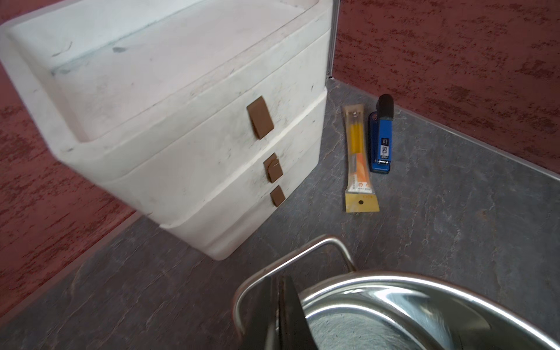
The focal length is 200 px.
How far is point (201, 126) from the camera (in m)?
0.157
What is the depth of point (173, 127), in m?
0.141
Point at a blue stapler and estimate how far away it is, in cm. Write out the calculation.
Position in the image: (380, 119)
Edges: (378, 172), (381, 95)
Apparent size = √((381 - 378)² + (172 - 95)²) = 77 px
Real size ≈ 15.2 cm
Depth = focal length · real size / apparent size = 200 · 15.2 / 77 = 39.5 cm
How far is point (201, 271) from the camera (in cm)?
31.6
